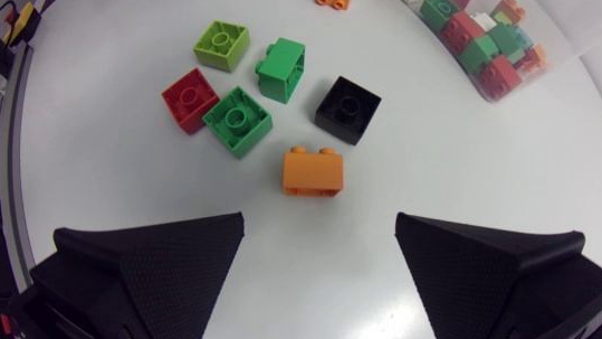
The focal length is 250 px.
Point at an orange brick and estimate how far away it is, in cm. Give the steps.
Location: (312, 172)
Edge pixels: (282, 171), (342, 171)
Span in pixels = 342 - 282 = 60 px
True span ≈ 3.1 cm
Depth = focal length × true span / span in pixels = 250 × 3.1 / 60 = 12.9 cm
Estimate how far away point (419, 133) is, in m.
0.180
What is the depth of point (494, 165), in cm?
18.0
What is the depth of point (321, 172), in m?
0.131
